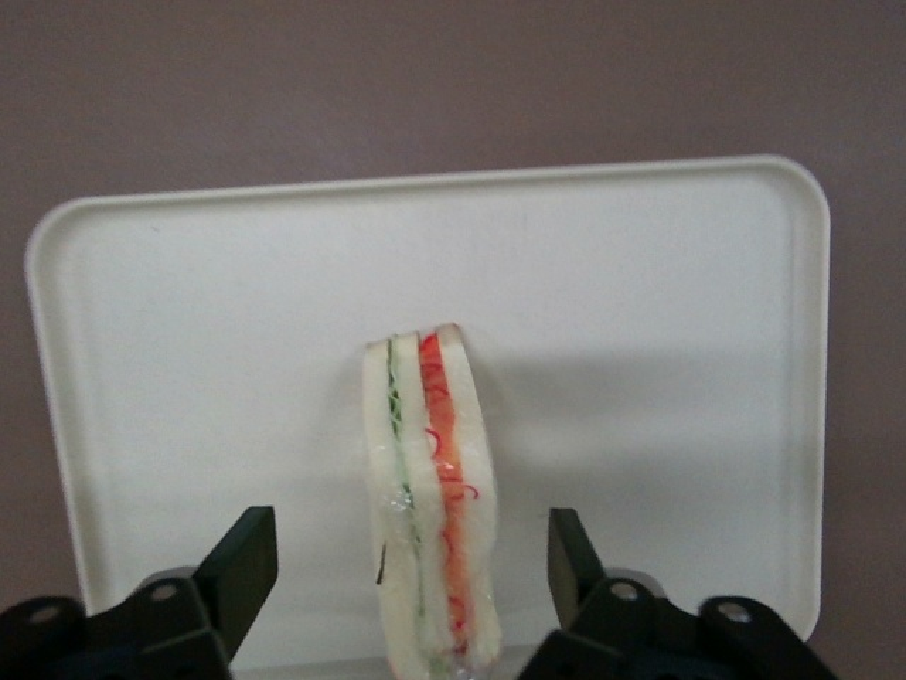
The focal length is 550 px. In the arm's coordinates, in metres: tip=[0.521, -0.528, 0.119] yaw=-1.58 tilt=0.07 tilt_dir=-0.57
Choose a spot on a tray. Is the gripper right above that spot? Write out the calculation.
Tray: pixel (640, 305)
Spot straight below the gripper: (420, 467)
Offset right in the image ≈ 0.108 m
Offset up in the image ≈ 0.060 m
Image right, in the arm's axes = (cos(yaw), sin(yaw)) = (cos(-1.58), sin(-1.58)) = (-0.009, -1.000)
Image up, in the arm's axes = (-sin(yaw), cos(yaw)) = (1.000, -0.009)
Move = offset right · image right + offset up · image up = 0.108 · (-0.009, -1.000) + 0.060 · (1.000, -0.009) = (0.059, -0.109) m
New position = tip + move = (0.521, -0.528) + (0.059, -0.109) = (0.580, -0.637) m
Distance to move = √(0.059² + (-0.109)²) = 0.124 m
Lined up (within 0.02 m)? 0.124 ≥ 0.02, so no
